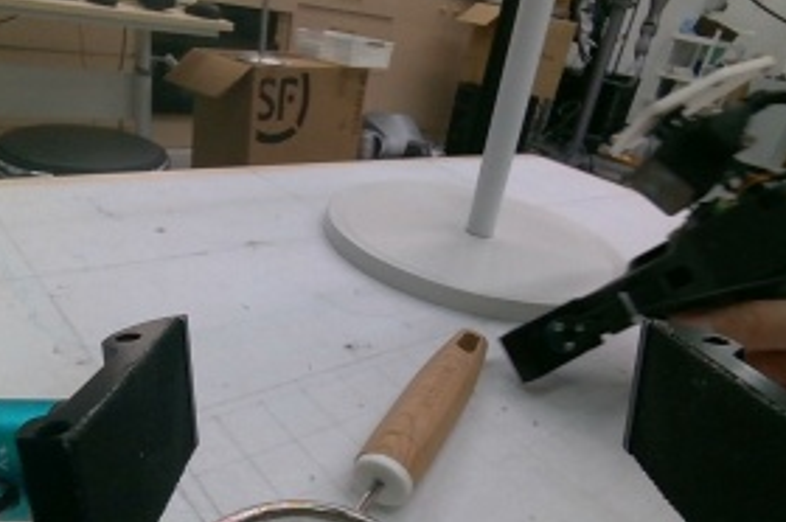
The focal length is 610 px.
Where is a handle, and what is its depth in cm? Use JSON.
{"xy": [400, 447], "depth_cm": 20.2}
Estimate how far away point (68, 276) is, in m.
0.304
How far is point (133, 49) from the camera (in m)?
1.790
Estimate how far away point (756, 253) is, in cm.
24.0
